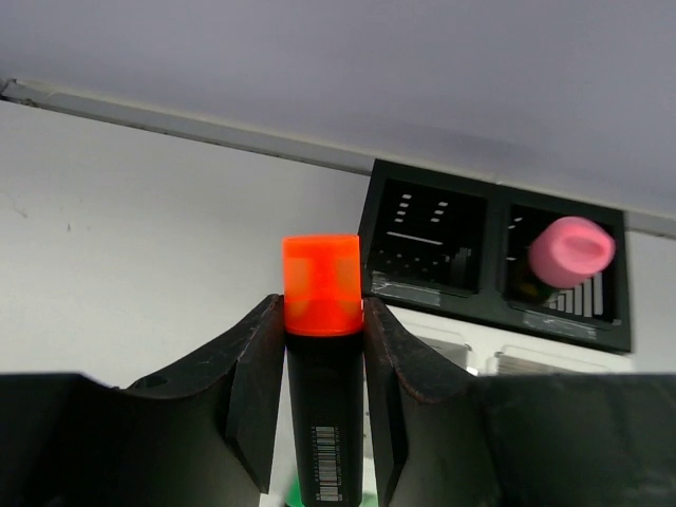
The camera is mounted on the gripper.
point (x=161, y=293) depth	393 mm
viewer distance to point (x=315, y=245)	128 mm
dist point (x=161, y=293) to point (x=229, y=464)	358 mm
depth reading for point (x=359, y=164)	470 mm
greater camera distance (point (x=471, y=191), point (x=194, y=195))	Point (x=194, y=195)
point (x=229, y=464) depth estimate	69 mm
point-to-point distance point (x=359, y=164)–point (x=614, y=279)	281 mm
